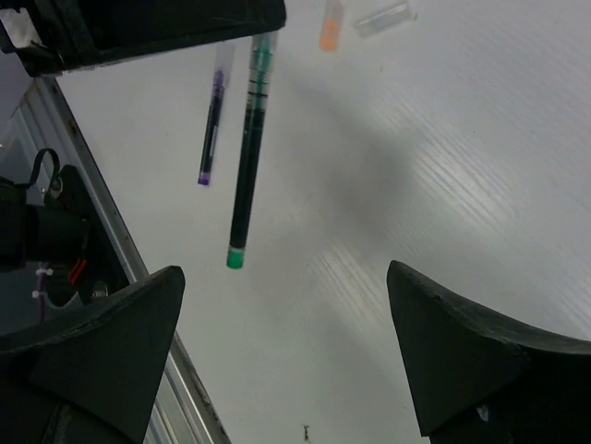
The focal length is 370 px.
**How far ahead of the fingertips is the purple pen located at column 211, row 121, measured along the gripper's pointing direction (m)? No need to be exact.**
0.22 metres

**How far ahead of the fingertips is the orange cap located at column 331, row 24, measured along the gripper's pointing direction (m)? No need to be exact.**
0.24 metres

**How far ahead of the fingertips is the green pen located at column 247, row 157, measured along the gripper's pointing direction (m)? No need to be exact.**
0.06 metres

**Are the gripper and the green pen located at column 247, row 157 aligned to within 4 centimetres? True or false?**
true

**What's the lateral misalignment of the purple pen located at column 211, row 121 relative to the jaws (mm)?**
77 millimetres to the left

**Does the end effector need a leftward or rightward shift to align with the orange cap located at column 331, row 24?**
right

